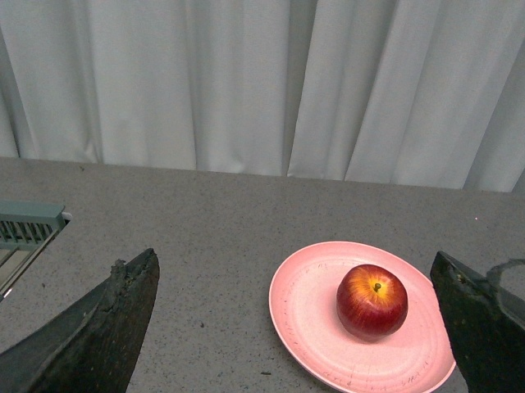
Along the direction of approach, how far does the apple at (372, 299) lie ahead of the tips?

I'd say 17.7 cm.

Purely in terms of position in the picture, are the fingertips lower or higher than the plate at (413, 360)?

The fingertips are higher in the picture.

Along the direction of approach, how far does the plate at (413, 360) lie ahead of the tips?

I'd say 15.0 cm.

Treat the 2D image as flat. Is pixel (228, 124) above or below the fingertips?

In the 2D image, pixel (228, 124) is above the fingertips.

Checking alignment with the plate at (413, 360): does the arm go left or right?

Right, judging by the image.

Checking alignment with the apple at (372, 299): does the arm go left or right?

I'm going with right.

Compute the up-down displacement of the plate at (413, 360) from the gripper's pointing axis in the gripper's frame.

Jog 27.5 cm down.

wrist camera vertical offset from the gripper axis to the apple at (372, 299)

20.5 cm down in the tool frame.

